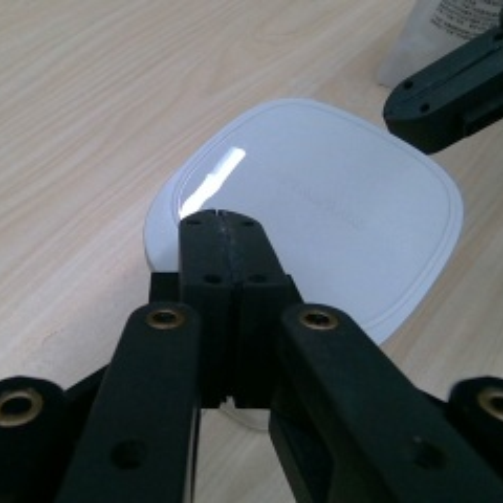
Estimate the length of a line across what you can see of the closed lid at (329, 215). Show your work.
Physical span ~ 7.3 cm
Endpoints: (178, 168), (450, 254)
Span in the image = sqrt((450 - 178)**2 + (254 - 168)**2) = 285 px
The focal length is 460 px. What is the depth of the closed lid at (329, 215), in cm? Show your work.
Depth = focal length * physical span / span in the image = 460 * 7.3 / 285 = 11.8 cm
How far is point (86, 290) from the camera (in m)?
0.24
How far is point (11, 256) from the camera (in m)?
0.25
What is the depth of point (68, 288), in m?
0.24
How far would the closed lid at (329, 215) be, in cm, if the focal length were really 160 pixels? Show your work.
Depth = focal length * physical span / span in the image = 160 * 7.3 / 285 = 4.1 cm
